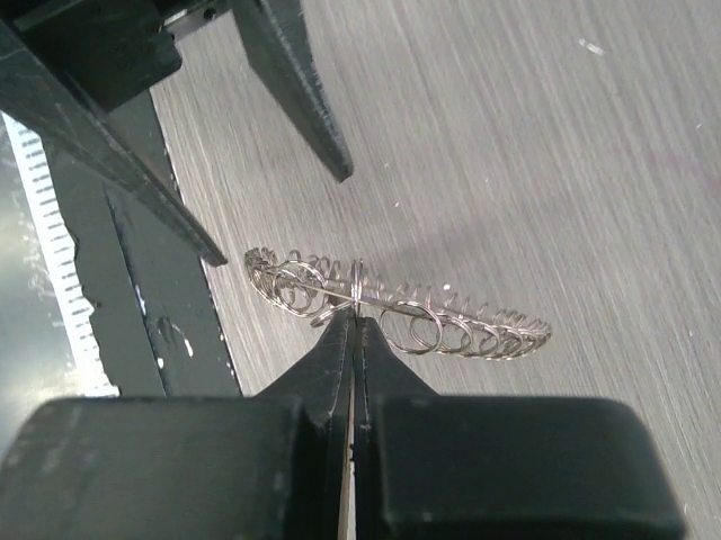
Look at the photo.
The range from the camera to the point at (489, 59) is 37.3 cm.
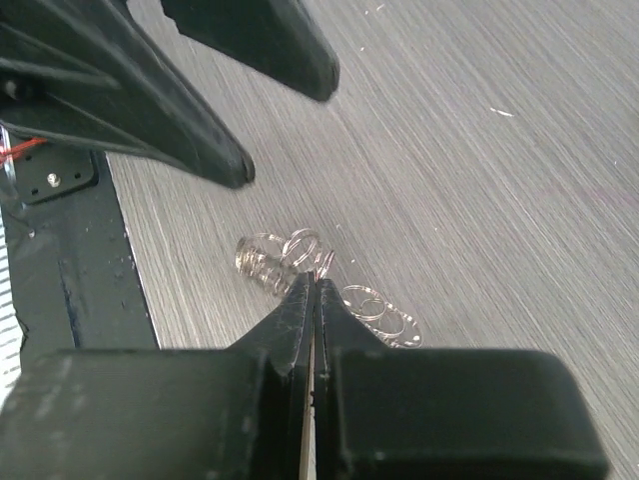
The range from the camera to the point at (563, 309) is 31.0 cm.
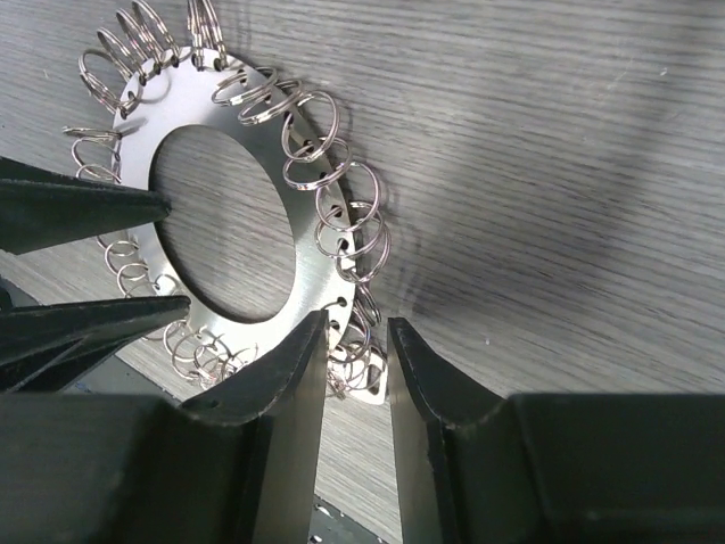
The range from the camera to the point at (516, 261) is 12.6 cm.
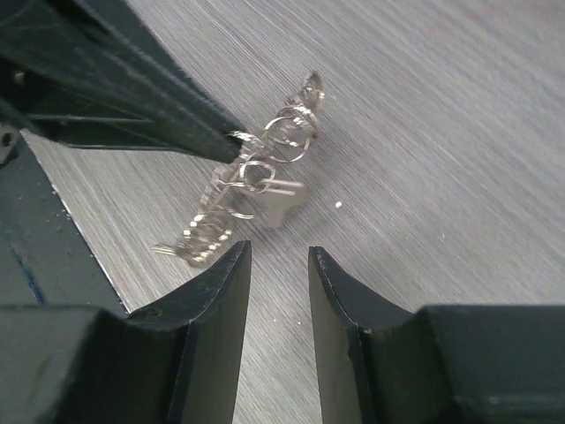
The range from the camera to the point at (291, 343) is 25.7 cm.
